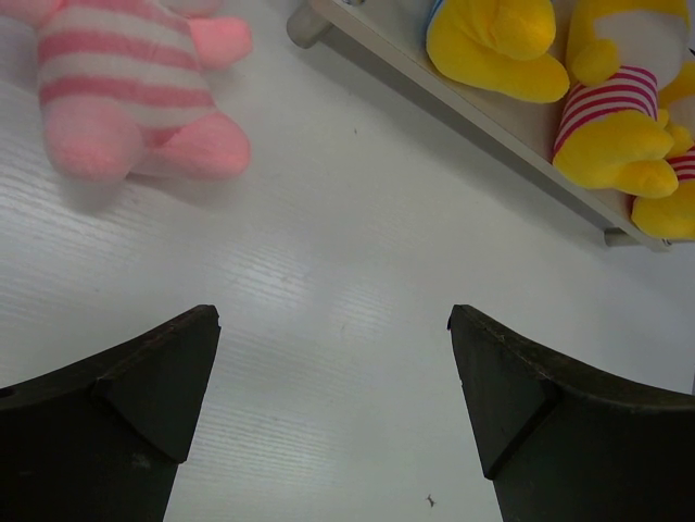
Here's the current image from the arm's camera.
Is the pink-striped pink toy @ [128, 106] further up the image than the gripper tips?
Yes.
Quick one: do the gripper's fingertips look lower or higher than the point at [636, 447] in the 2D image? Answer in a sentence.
The gripper's fingertips are higher in the 2D image.
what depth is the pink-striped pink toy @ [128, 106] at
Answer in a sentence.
The pink-striped pink toy @ [128, 106] sits 19.1 centimeters from the camera.
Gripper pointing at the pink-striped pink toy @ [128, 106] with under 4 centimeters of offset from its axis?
no
